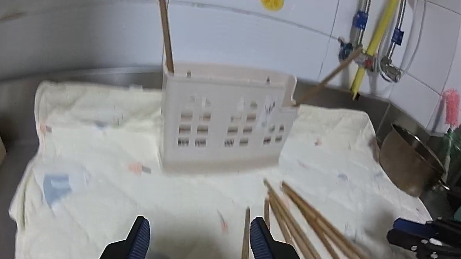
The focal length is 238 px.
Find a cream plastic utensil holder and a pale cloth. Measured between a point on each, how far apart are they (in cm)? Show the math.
Cream plastic utensil holder: at (224, 123), depth ≈ 29.4 cm
Pale cloth: at (105, 191), depth ≈ 28.5 cm
Offset across the image ≈ 17.4 cm
Depth offset = 29.4 − 28.5 = 0.9 cm
Straight-line distance = √(offset across the image² + depth offset²) = √(17.4² + 0.9²) = 17.4 cm
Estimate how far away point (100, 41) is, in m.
0.317
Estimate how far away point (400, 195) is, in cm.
35.9
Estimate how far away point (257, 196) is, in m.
0.320
